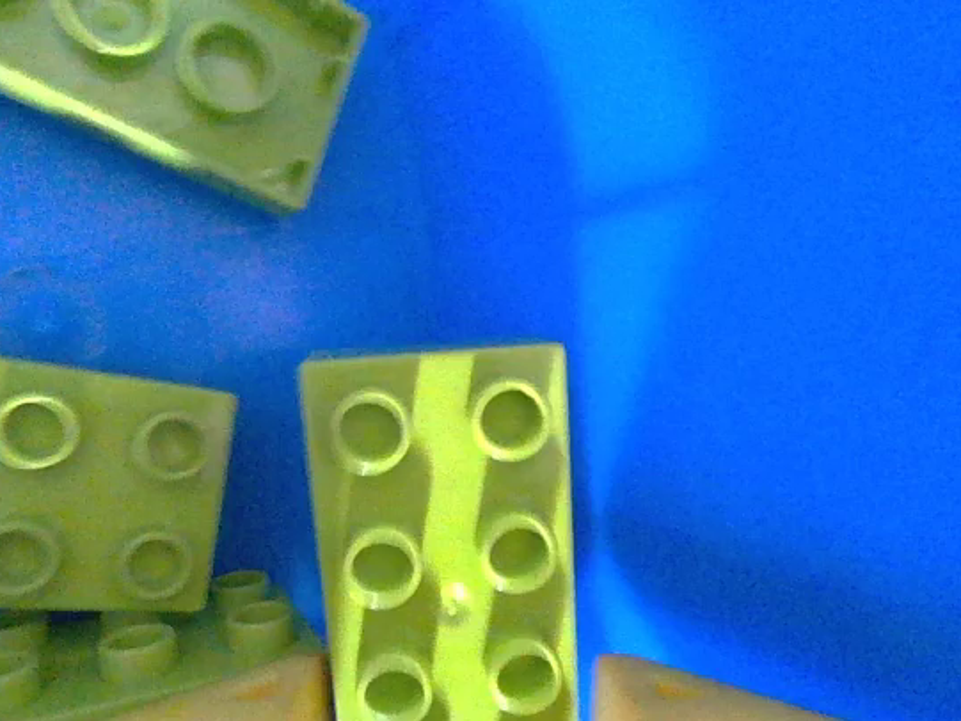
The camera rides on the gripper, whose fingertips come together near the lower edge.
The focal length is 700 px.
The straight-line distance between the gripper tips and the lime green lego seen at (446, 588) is 2 cm.
